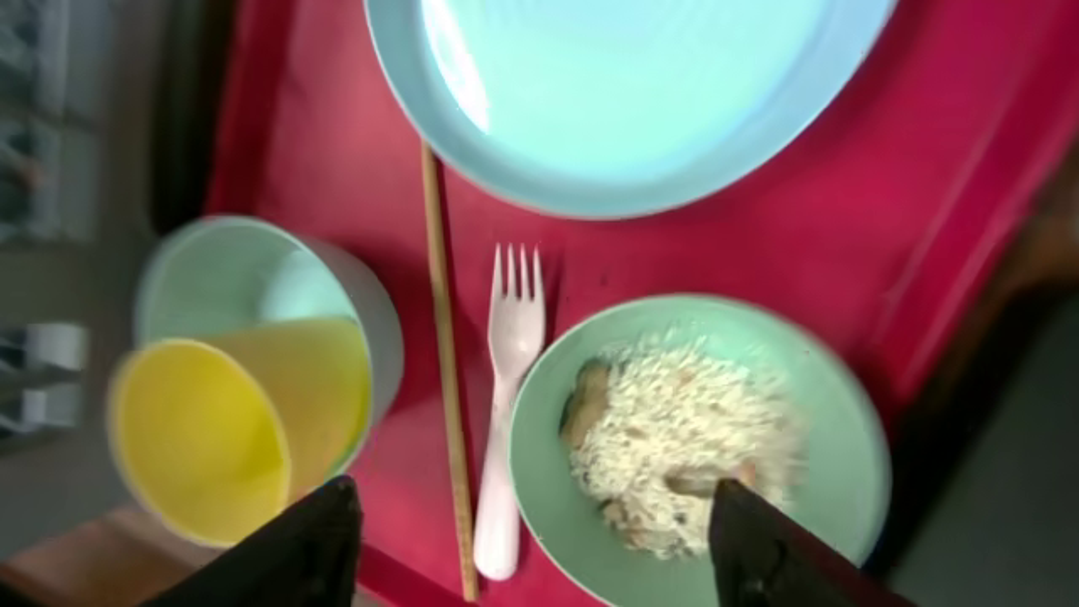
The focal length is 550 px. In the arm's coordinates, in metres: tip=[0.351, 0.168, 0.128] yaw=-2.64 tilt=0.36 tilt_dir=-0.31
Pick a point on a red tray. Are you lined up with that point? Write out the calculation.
Red tray: pixel (852, 236)
Where the gripper would land: (616, 337)
Error right in the image ≈ 0.083 m
Error up in the image ≈ 0.040 m
Image right, in the arm's axes = (cos(yaw), sin(yaw)) = (cos(-2.64), sin(-2.64)) = (-0.877, -0.481)
Image up, in the arm's axes = (-sin(yaw), cos(yaw)) = (0.481, -0.877)
Move = error right * image right + error up * image up = 0.083 * (-0.877, -0.481) + 0.040 * (0.481, -0.877) = (-0.054, -0.075) m
Target = tip + move = (0.351, 0.168) + (-0.054, -0.075) = (0.297, 0.093) m
Distance to move = sqrt((-0.054)^2 + (-0.075)^2) = 0.092 m
Lined up (within 0.02 m)? 0.092 >= 0.02, so no
